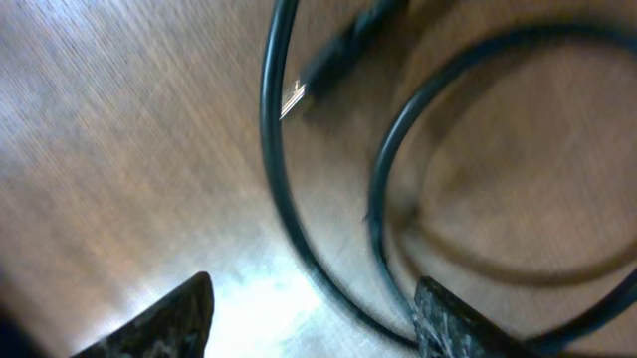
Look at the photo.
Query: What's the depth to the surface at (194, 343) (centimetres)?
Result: 8.2 cm
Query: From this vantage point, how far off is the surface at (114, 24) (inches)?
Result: 4.4 in
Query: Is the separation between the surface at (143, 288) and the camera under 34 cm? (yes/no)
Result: yes
